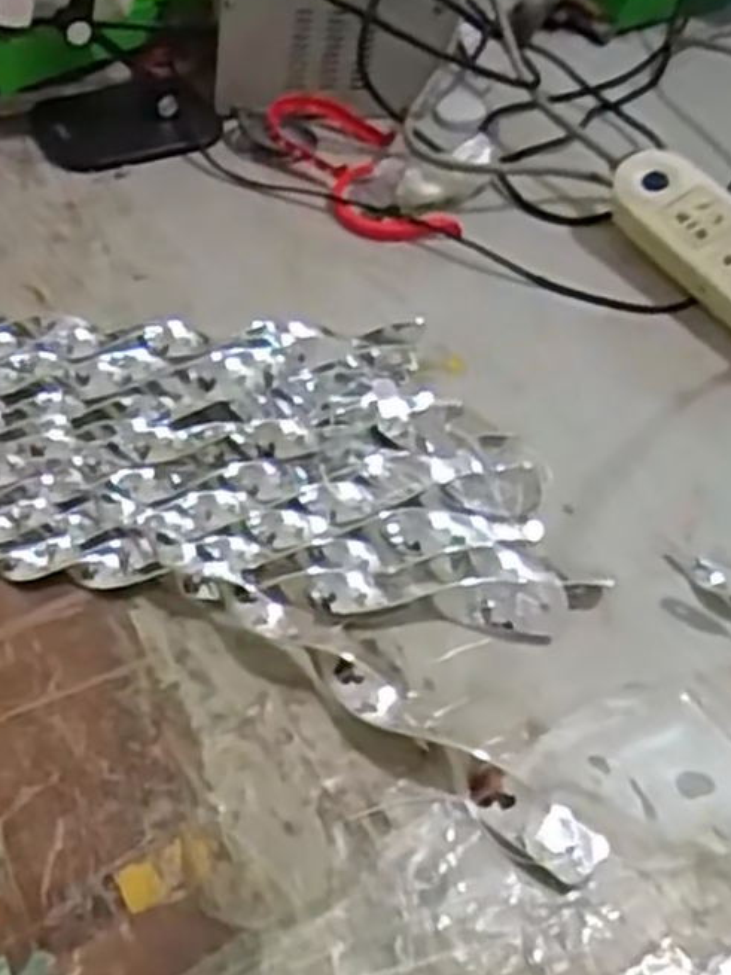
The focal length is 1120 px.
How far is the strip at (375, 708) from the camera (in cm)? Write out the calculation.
Edges: (219, 579), (592, 874)
Actual size ~ 20.1 cm
Size in pixels = sqrt((592 - 219)**2 + (874 - 579)**2) = 476 px
Depth = focal length * actual size / size in pixels = 1120 * 20.1 / 476 = 47.3 cm
